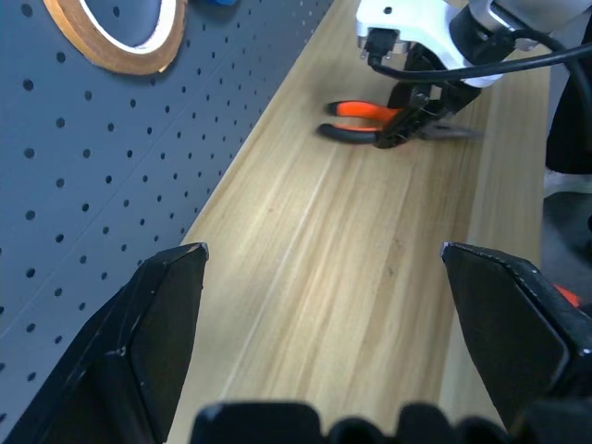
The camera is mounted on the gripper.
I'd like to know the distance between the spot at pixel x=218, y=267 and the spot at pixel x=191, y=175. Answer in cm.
About 9 cm

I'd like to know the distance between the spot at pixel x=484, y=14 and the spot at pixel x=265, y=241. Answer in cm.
About 23 cm

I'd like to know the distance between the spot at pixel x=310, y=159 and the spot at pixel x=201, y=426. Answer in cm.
About 34 cm

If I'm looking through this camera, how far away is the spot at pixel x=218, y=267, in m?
About 0.31 m

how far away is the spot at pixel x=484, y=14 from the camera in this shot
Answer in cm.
About 23 cm

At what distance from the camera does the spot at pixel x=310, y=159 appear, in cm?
About 37 cm

